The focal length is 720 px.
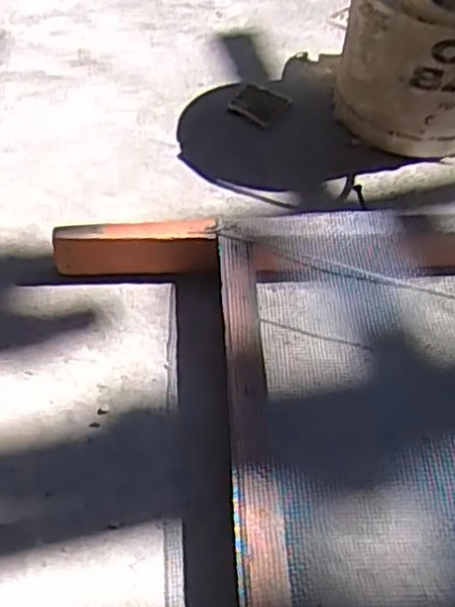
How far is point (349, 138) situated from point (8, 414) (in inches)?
17.38

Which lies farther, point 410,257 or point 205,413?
point 410,257

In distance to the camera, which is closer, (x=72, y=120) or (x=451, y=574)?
(x=451, y=574)

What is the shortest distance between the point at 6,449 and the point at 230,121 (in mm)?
433

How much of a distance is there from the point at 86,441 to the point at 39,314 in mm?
133

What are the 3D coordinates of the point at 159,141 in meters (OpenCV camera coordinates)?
(-0.071, -0.166, 0.765)

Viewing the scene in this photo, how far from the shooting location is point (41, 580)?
0.469 meters

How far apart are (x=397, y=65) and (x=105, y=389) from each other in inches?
15.71

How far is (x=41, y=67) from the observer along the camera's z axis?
84.8 centimetres

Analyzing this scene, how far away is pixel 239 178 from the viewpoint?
72.9cm

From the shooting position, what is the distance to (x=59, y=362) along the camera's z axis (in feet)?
1.911

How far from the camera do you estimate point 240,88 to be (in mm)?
821

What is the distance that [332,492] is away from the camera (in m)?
0.507

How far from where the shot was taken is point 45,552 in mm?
481

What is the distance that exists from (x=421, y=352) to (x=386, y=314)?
0.042 metres

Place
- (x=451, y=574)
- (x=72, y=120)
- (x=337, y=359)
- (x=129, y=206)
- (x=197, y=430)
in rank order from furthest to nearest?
(x=72, y=120) > (x=129, y=206) > (x=337, y=359) > (x=197, y=430) > (x=451, y=574)

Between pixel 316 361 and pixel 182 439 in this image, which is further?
pixel 316 361

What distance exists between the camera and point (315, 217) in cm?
61.3

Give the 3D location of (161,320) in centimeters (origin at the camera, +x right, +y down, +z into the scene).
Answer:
(-5.6, 1.5, 61.4)

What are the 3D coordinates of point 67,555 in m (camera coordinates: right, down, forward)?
(-0.109, 0.173, 0.480)

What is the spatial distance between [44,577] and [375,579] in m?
0.223

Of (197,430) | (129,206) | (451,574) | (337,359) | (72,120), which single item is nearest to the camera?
(451,574)

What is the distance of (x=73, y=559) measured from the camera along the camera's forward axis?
0.479 meters
